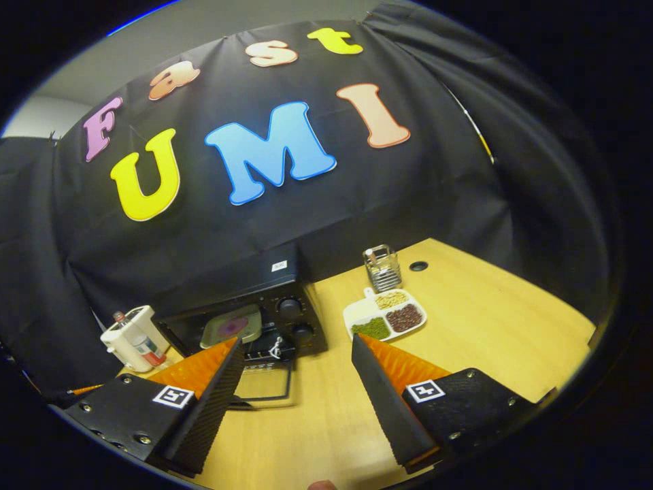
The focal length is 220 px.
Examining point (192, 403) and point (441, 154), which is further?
point (441, 154)

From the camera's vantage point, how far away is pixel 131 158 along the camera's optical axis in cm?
50.8

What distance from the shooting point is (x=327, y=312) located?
1.813 ft

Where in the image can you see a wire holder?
[383, 267]

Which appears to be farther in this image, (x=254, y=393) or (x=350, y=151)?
(x=350, y=151)

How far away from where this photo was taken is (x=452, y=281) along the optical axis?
1.587 feet

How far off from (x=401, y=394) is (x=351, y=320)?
41.2 cm

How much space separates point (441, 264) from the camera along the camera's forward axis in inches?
22.89

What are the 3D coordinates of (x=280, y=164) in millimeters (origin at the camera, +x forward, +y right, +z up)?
(598, -129, 274)

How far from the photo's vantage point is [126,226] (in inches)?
22.92

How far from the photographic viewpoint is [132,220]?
1.916ft

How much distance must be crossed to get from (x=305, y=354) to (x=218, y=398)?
0.378m

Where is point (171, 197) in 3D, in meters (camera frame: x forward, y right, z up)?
(0.586, -0.516, 0.192)

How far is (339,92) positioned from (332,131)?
0.599ft

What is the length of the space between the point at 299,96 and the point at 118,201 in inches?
32.10

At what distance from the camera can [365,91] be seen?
55.9cm

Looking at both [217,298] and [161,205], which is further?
[161,205]

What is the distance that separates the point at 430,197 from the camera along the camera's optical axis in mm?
683
